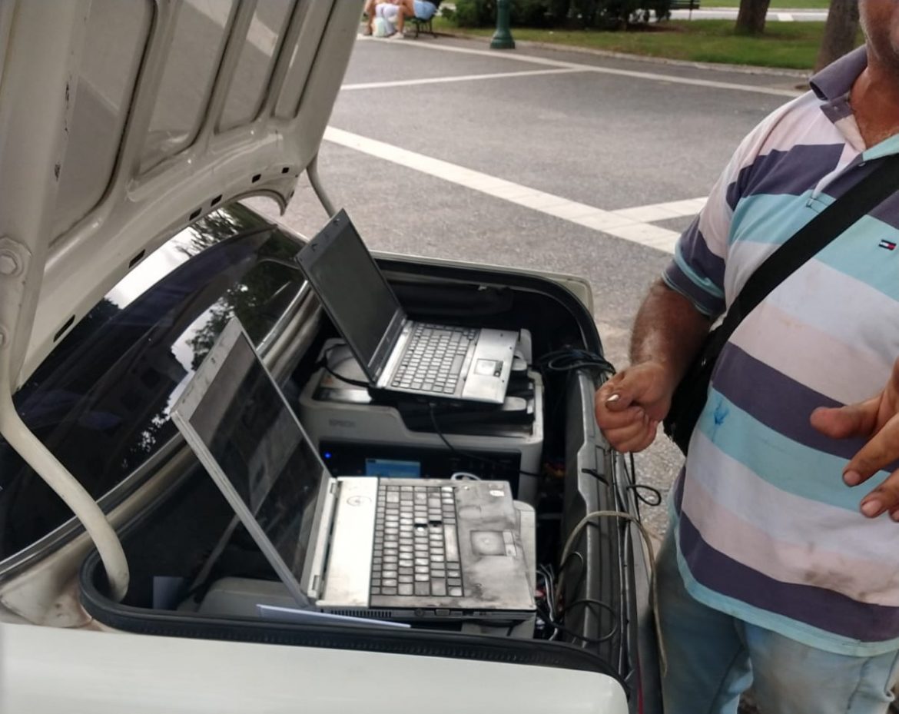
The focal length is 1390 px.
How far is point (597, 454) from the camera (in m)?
1.924
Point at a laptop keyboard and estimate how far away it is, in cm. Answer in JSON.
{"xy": [416, 542], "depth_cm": 175.3}
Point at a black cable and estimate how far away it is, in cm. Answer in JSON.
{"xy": [464, 453], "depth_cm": 203.5}
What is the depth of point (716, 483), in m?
1.755
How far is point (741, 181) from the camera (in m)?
1.763
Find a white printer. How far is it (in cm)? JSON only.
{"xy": [424, 428], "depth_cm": 206.0}
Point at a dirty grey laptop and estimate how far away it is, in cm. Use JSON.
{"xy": [349, 513], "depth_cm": 181.5}
